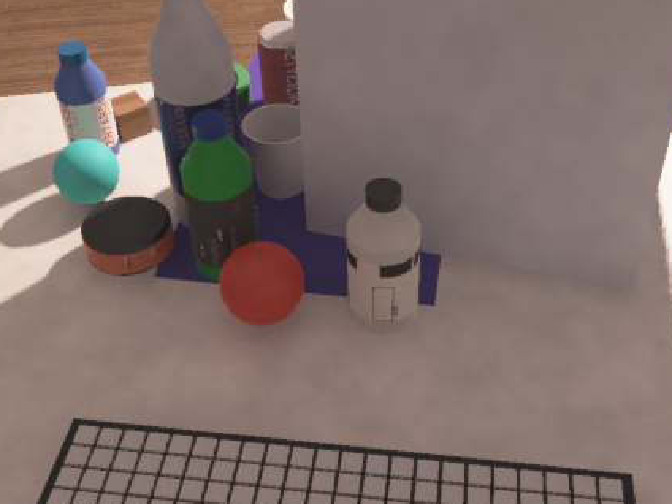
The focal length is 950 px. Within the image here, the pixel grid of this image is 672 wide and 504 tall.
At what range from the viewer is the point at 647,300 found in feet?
2.818

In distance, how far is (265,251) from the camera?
81.7cm

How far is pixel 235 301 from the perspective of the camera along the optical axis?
0.809 m

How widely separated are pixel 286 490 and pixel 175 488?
0.082m

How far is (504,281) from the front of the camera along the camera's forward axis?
88.2 cm

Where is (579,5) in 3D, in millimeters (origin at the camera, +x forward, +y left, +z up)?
(696, -181, 184)

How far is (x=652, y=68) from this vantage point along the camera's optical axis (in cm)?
71.3

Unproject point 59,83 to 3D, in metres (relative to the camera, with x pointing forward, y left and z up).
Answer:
(0.970, 0.286, 0.174)

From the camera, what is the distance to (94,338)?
845 millimetres

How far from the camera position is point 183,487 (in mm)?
712

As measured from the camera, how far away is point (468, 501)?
696 mm

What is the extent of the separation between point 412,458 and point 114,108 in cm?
54.2

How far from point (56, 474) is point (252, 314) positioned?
0.199 meters

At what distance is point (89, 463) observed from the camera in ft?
2.393

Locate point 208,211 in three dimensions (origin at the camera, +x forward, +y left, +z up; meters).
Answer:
(0.832, 0.112, 0.036)
